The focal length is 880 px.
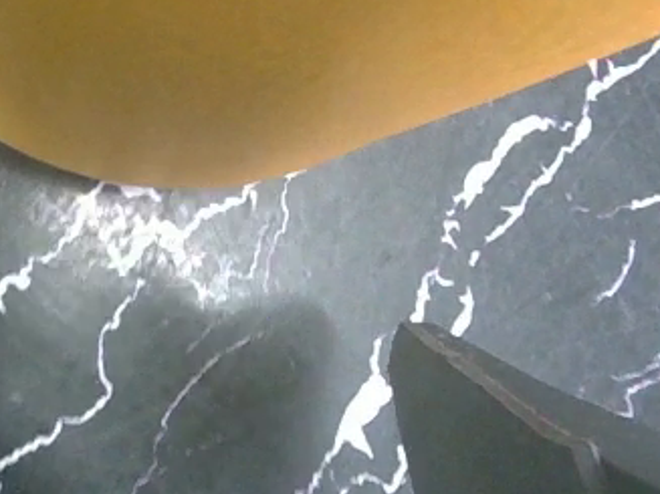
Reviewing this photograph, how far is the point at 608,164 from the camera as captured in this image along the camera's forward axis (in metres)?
0.203

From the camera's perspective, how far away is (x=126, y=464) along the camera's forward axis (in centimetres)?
16.1

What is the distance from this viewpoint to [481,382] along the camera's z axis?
11.6 cm

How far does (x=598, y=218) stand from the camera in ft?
0.664

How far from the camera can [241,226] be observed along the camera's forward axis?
0.170 m

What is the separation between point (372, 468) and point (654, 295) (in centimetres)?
7.5

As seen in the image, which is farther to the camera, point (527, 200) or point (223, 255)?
point (527, 200)

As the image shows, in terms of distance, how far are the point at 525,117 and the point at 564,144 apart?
1.1 cm

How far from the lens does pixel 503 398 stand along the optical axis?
0.359ft

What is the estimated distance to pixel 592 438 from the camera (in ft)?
0.320

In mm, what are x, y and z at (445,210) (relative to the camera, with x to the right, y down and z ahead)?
(22, -8, 188)

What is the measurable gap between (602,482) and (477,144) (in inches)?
4.41

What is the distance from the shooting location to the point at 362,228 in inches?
7.10

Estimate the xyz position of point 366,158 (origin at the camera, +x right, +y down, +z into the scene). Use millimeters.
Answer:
(6, -18, 181)

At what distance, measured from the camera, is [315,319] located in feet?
0.579

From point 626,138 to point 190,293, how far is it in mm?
103

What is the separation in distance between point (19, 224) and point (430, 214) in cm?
8.3

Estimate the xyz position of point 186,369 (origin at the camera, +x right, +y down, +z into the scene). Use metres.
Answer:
(-0.028, 0.023, 0.166)

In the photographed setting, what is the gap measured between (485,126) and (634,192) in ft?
0.127
